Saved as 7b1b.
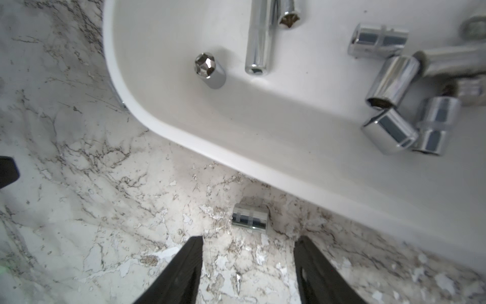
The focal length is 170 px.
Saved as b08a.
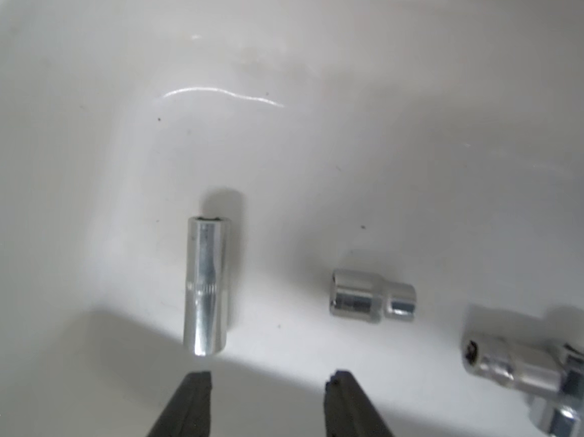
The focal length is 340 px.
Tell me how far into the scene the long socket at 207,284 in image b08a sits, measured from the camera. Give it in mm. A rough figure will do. roughly 136 mm
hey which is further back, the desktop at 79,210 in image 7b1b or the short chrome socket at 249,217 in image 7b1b the desktop
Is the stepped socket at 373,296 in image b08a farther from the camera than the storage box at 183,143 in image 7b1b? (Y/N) Y
